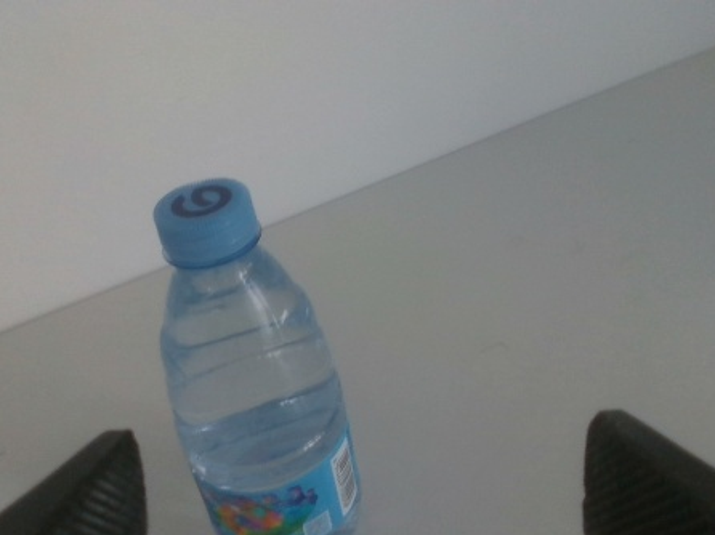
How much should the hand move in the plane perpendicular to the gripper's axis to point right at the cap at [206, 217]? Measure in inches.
1.9 inches to the left / 0.3 inches up.

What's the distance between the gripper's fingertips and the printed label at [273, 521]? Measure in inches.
7.0 inches.

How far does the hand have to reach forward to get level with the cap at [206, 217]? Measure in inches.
4.8 inches.

